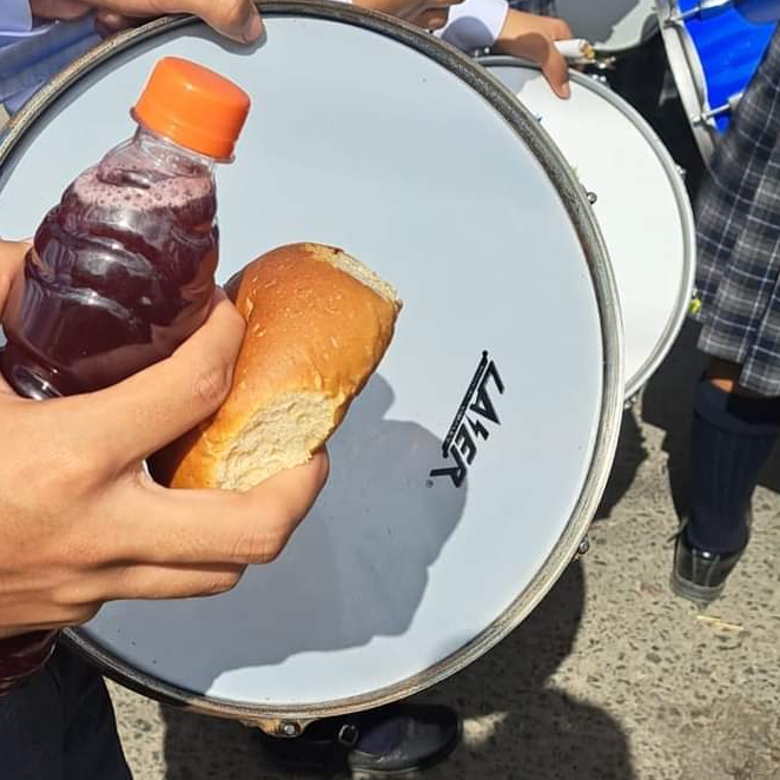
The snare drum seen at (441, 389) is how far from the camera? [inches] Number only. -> 29.4
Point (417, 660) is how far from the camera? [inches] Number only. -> 29.4
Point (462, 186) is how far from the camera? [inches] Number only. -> 29.2
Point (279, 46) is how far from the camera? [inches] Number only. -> 28.4
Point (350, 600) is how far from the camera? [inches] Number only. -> 29.4
